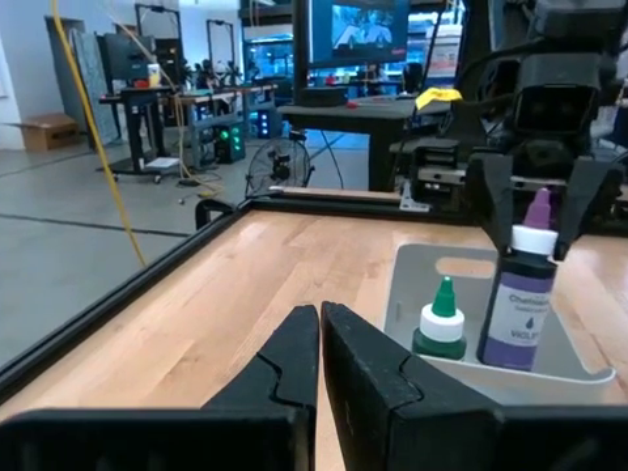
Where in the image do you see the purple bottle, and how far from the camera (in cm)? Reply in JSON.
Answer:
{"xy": [522, 295], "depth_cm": 27.3}

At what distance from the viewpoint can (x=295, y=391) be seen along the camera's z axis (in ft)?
0.203

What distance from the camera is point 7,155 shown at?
16.607 ft

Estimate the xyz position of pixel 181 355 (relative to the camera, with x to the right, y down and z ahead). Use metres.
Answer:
(-0.130, 0.117, 0.402)

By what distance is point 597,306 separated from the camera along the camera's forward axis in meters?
0.501

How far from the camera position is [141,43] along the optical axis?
12.372ft

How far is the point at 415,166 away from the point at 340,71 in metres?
1.050

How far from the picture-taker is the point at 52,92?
5.306 metres

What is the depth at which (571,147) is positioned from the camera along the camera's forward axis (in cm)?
32.6

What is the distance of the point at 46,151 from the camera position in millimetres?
5189

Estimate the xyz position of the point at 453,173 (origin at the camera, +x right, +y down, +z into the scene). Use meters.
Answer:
(0.110, -0.049, 0.348)

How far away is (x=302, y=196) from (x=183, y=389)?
53.8 cm

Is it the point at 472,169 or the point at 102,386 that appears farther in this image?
the point at 102,386

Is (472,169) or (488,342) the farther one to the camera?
(472,169)

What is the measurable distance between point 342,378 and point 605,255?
26.70 inches

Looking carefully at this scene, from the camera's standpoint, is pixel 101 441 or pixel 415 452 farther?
pixel 415 452

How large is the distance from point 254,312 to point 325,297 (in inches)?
3.45

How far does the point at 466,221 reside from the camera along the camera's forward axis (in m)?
0.735
